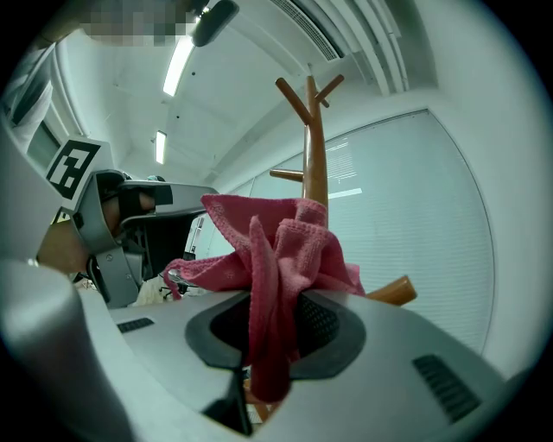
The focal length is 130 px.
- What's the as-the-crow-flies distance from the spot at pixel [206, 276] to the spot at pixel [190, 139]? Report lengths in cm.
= 336.6
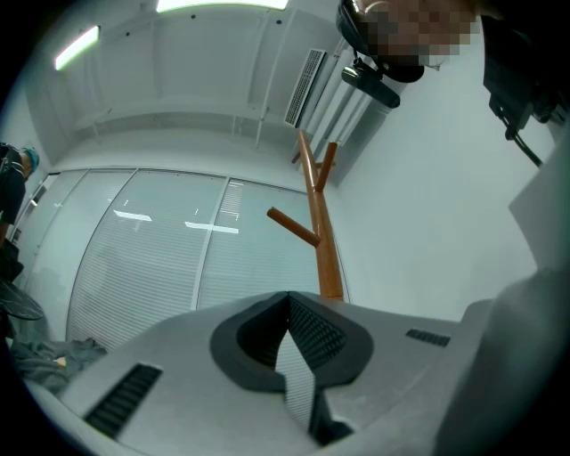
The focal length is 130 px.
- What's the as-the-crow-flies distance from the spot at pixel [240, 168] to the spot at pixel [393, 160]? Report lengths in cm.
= 145.2
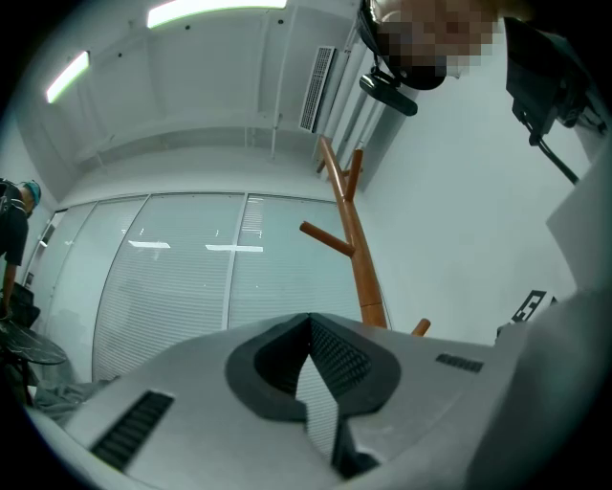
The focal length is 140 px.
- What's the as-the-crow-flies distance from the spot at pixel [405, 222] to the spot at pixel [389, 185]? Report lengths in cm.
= 43.0
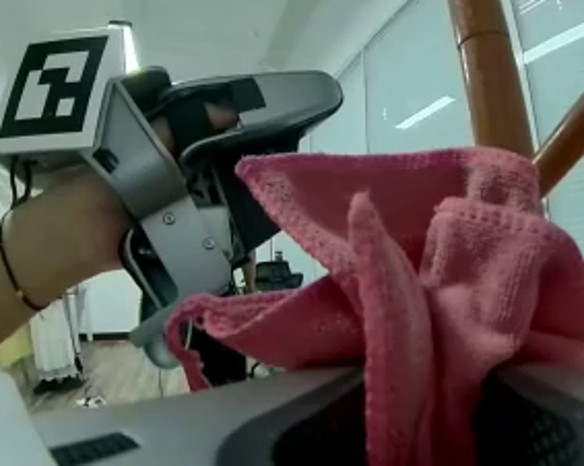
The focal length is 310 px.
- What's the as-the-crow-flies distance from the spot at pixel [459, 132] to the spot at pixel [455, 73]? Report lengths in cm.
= 24.2
